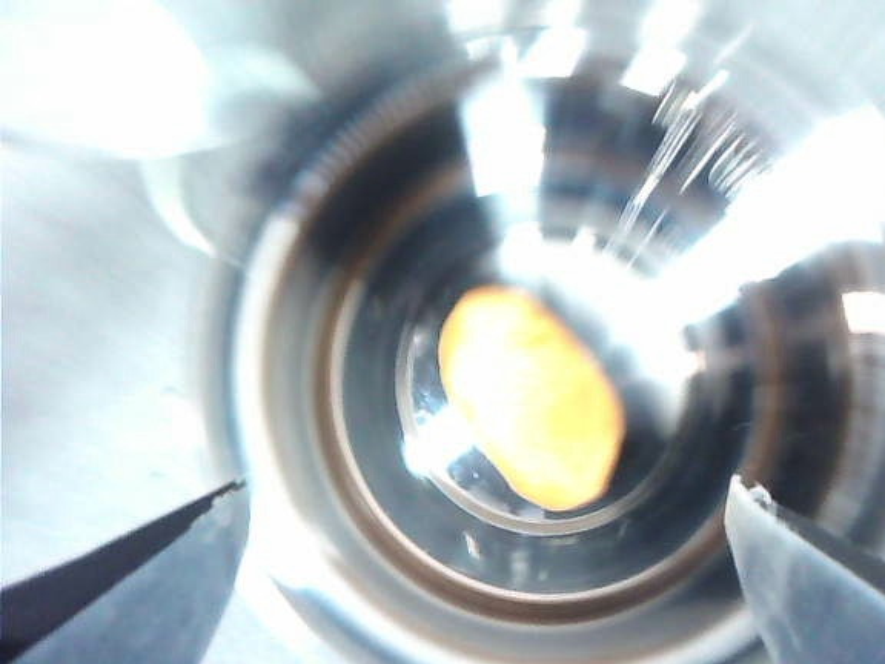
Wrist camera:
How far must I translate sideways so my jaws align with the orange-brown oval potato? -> right 14 millimetres
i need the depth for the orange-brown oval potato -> roughly 269 millimetres
